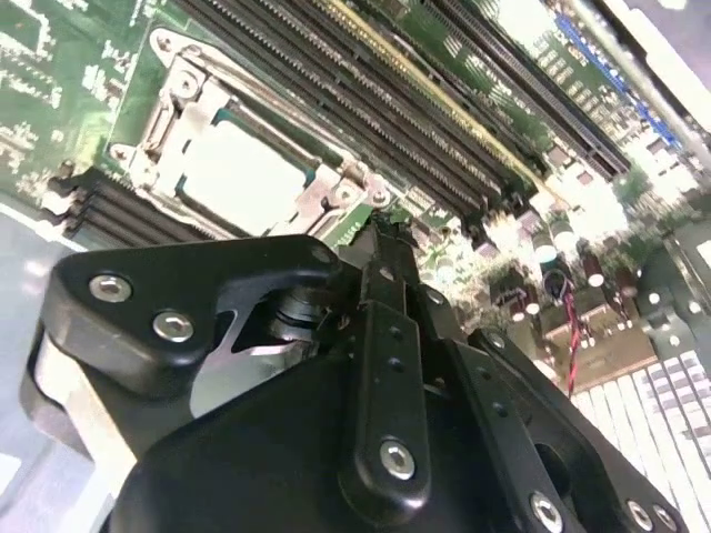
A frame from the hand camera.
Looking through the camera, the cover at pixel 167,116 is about 16.1cm away.
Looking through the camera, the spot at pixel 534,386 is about 10.2cm away.
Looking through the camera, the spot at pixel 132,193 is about 19.6cm away.
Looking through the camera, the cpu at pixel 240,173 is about 17.2cm away.
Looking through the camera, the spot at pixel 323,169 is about 16.8cm away.
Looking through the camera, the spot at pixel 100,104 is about 16.9cm away.
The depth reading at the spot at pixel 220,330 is 9.2cm.
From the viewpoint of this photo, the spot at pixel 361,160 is 16.8cm away.
